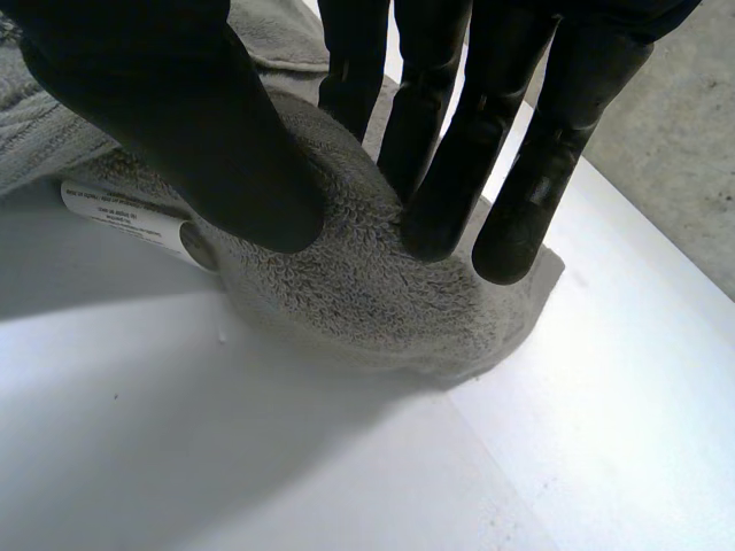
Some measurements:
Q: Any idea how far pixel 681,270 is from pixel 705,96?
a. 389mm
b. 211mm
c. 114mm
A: b
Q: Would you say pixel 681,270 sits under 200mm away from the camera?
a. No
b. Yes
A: a
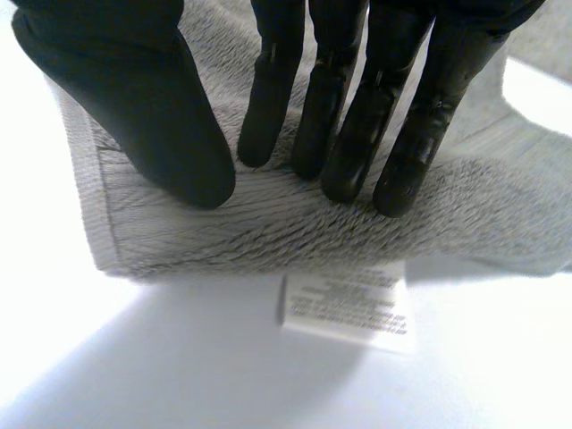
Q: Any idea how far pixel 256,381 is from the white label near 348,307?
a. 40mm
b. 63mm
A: a
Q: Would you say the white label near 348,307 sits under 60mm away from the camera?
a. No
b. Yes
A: a
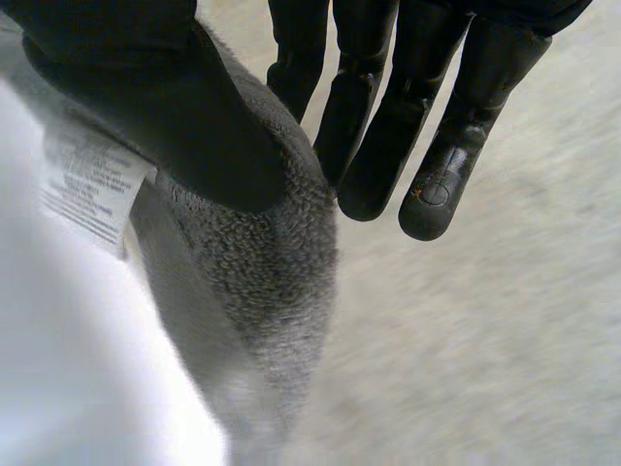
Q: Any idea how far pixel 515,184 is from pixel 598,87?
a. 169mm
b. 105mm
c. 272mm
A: a
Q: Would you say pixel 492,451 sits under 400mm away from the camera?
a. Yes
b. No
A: b
